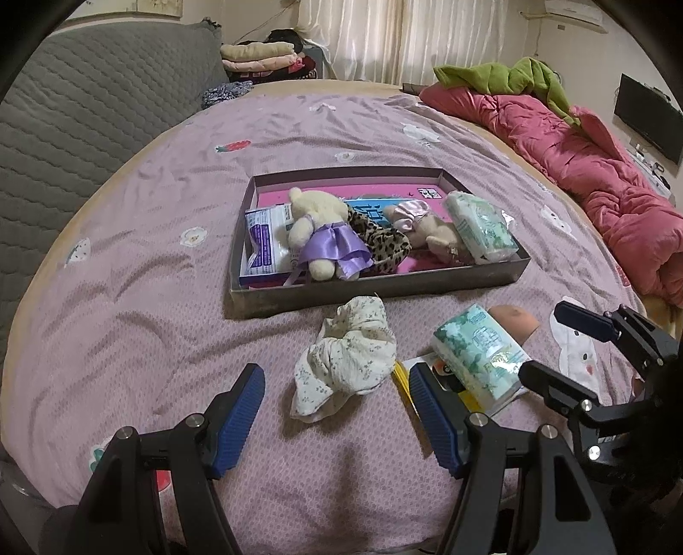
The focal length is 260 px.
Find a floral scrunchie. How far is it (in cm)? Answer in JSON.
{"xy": [348, 361], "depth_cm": 14.8}
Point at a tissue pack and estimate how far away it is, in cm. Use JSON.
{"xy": [480, 226], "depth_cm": 20.7}
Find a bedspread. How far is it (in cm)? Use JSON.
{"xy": [127, 299], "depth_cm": 22.2}
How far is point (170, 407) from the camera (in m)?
0.161
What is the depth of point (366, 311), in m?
0.171
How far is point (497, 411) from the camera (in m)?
0.167
